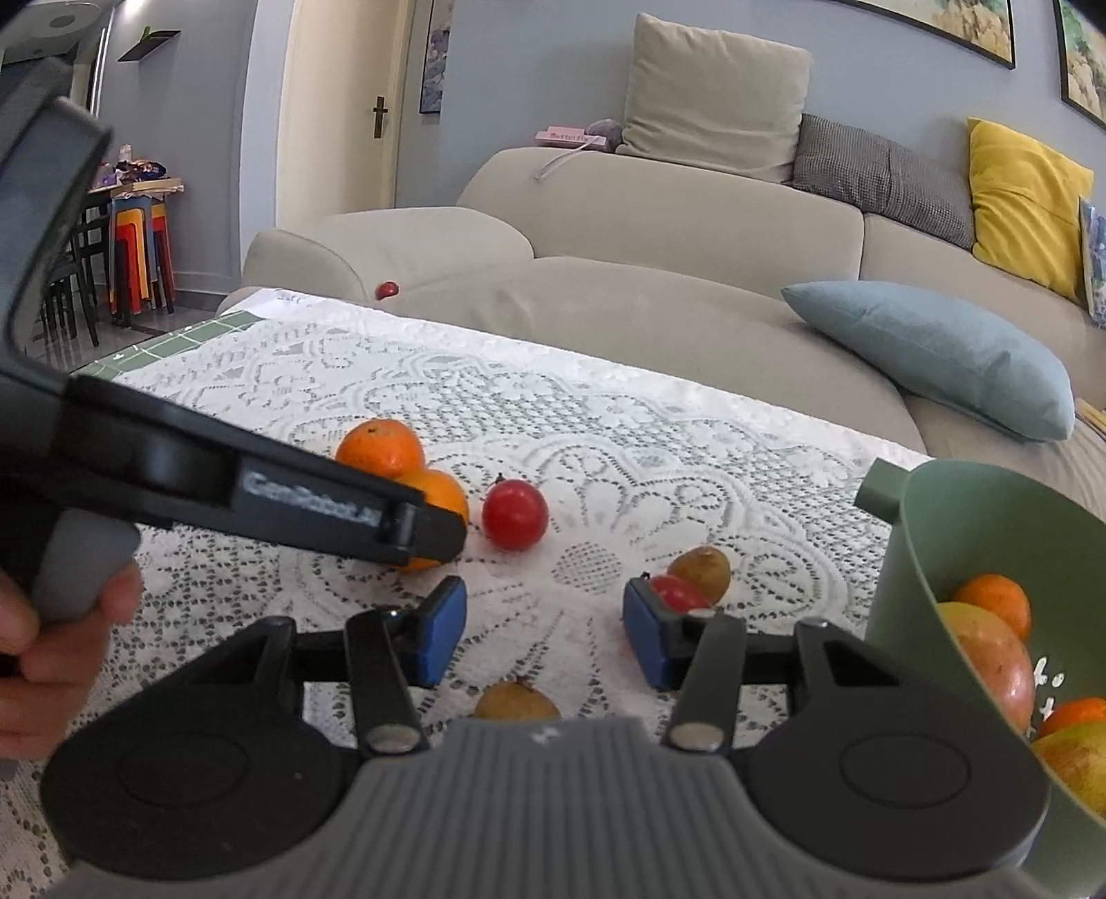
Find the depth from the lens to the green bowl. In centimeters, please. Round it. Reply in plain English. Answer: 17 centimeters from the camera.
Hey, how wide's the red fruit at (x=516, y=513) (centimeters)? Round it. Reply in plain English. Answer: Just about 3 centimeters.
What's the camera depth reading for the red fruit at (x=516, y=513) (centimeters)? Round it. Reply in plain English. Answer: It's about 22 centimeters away.
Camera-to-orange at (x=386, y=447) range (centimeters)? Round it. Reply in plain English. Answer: Somewhere near 23 centimeters.
